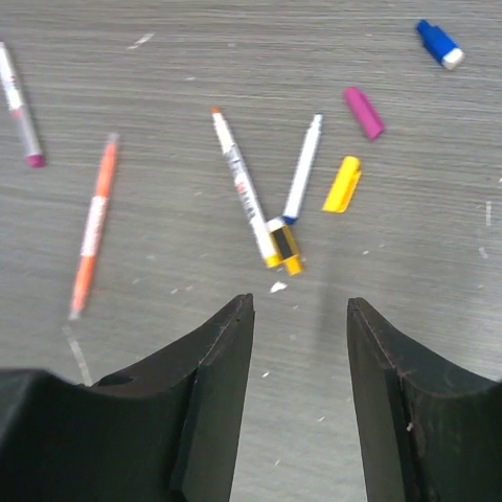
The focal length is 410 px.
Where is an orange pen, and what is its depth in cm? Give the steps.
Location: (91, 225)
Edges: (75, 319), (114, 134)
Span in pixels = sqrt((114 - 75)**2 + (319 - 134)**2) = 189 px
Actual span ~ 15.5 cm
Depth = focal length * actual span / span in pixels = 410 * 15.5 / 189 = 33.6 cm
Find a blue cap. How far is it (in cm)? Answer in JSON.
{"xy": [438, 44], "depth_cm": 28.1}
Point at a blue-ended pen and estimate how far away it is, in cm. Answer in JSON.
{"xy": [302, 162], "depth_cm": 29.8}
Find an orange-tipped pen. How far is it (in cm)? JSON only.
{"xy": [243, 188], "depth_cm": 30.2}
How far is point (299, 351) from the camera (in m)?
0.291
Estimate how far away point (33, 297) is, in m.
0.342
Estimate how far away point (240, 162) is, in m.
0.307
